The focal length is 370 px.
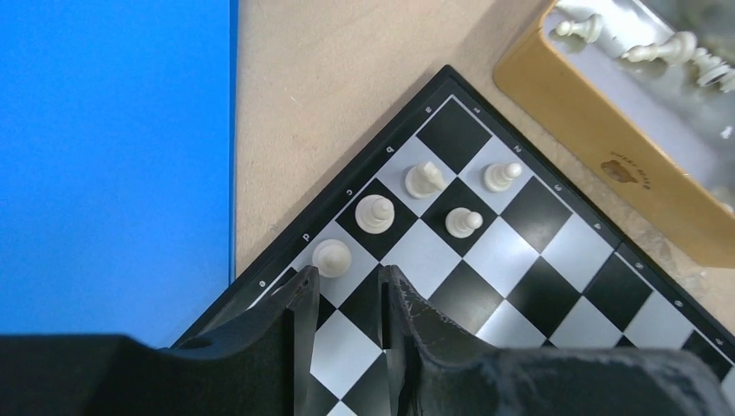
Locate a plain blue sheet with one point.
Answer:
(113, 147)

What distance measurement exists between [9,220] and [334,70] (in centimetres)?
18.4

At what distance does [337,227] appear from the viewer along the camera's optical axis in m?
0.19

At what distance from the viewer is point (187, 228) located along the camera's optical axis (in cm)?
19.5

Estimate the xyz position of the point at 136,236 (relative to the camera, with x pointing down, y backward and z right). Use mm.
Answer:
(13, -191, -122)

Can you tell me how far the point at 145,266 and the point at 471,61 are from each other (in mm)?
219

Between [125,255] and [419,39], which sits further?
[419,39]

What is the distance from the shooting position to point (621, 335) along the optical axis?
205 millimetres

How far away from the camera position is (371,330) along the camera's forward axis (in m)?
0.19

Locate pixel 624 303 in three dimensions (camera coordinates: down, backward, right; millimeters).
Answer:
(52, -207, 141)

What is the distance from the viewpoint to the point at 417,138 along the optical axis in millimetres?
202

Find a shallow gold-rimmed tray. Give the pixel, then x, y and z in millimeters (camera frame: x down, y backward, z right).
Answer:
[598,130], at (-43, -197, 120)

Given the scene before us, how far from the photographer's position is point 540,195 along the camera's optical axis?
0.21 metres

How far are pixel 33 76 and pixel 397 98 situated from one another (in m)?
0.19

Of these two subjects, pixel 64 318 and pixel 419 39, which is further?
pixel 419 39

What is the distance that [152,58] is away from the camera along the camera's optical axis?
0.19 m

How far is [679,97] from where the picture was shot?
24.1 centimetres

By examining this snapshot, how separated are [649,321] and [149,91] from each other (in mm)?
301
